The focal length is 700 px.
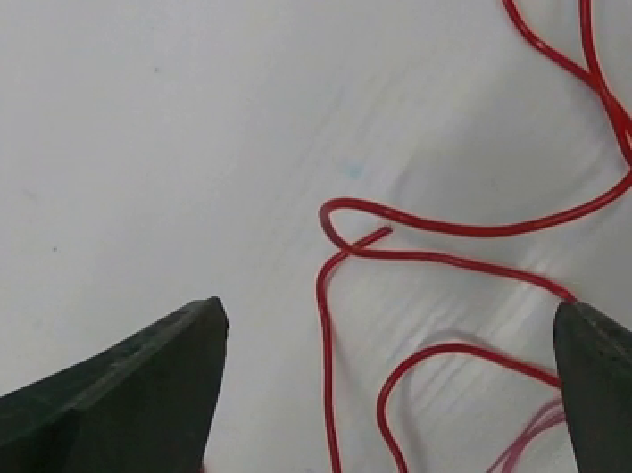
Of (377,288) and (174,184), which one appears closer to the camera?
(377,288)

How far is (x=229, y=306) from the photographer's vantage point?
0.808ft

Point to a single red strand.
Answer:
[584,213]

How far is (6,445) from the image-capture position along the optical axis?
8.0 cm

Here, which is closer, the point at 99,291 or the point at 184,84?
the point at 184,84

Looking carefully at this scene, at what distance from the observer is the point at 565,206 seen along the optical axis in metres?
0.189

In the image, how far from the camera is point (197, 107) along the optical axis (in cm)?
24.0

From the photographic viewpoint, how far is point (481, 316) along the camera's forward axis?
0.205 meters

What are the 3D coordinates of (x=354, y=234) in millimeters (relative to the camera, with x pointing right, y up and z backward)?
(12, 1, -220)

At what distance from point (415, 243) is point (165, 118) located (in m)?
0.098

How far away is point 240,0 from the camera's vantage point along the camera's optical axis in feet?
0.744

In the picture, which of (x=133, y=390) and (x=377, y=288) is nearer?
(x=133, y=390)

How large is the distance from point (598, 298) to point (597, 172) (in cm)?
3.6

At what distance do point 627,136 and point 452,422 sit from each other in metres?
0.101

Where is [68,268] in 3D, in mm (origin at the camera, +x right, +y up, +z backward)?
(-92, -12, -277)

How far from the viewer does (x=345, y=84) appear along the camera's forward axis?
0.214 metres

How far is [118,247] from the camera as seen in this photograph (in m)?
0.264

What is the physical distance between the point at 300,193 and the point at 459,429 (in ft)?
0.294
